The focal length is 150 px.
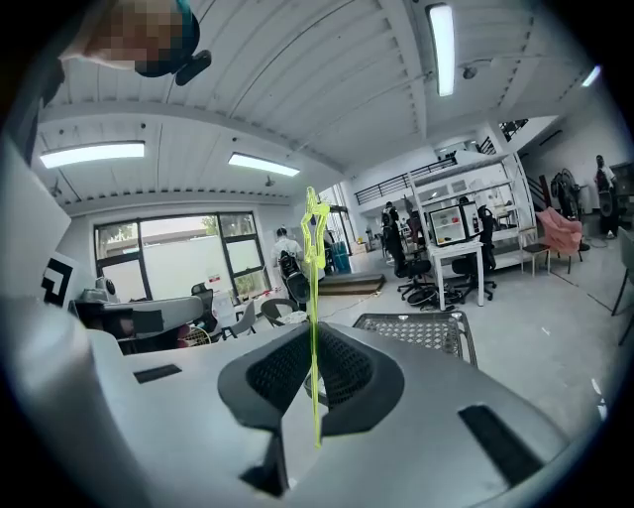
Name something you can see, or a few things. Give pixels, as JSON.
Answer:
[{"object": "star stick", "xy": [313, 289]}]

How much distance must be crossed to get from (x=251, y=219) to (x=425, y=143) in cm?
440.3

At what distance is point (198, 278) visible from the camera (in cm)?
262.0

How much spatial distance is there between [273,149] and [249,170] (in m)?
0.669

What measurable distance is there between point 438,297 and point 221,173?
390.4 centimetres

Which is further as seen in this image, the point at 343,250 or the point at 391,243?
the point at 343,250

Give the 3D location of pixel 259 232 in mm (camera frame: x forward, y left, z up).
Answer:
(3721, 1505, 484)

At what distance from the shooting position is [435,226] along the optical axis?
1681 mm

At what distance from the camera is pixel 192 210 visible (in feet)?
8.282

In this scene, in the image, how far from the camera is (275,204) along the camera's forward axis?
13.549 ft

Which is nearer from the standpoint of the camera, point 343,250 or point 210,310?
point 210,310

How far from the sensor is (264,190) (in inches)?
136.38

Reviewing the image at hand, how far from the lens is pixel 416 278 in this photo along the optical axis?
230.5cm

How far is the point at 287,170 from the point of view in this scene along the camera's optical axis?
88.52 inches

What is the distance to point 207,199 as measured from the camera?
2.550 m

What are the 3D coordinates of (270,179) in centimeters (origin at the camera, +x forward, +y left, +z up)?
(297.6, 99.6, 155.9)

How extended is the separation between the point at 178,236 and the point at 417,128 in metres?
5.244
